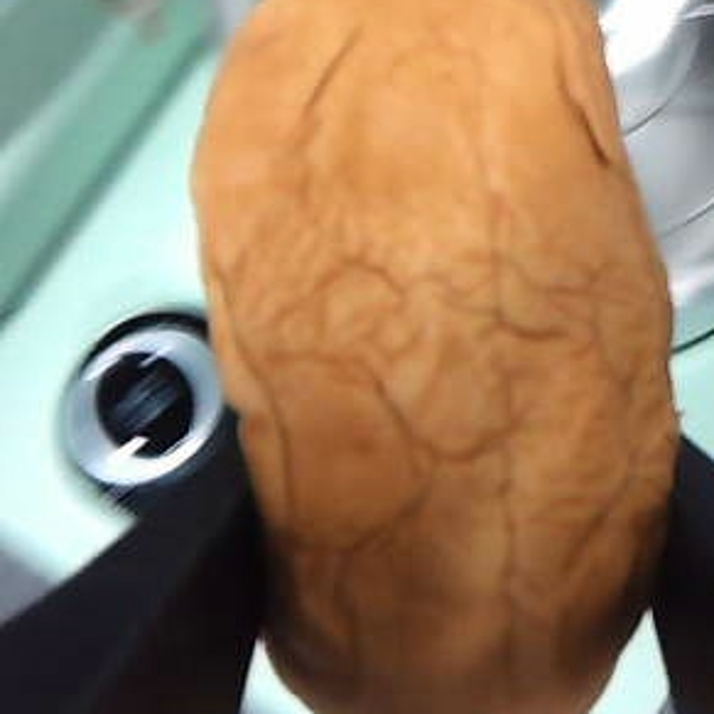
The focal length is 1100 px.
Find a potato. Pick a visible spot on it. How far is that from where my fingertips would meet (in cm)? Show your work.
Where the fingertips would meet: pixel (460, 465), depth ≈ 12.3 cm
Potato: pixel (437, 344), depth ≈ 9.7 cm
Forward = object depth - fingertip depth = 9.7 - 12.3 = -2.6 cm
Right of the fingertips ≈ -0.2 cm
Down from the fingertips ≈ -1.7 cm
Straight-line distance = √(forward² + right² + down²) = √((-2.6)² + (-0.2)² + (-1.7)²) = 3.1 cm
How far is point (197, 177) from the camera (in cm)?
11.0
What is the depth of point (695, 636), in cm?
9.8
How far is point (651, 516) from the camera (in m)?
0.104
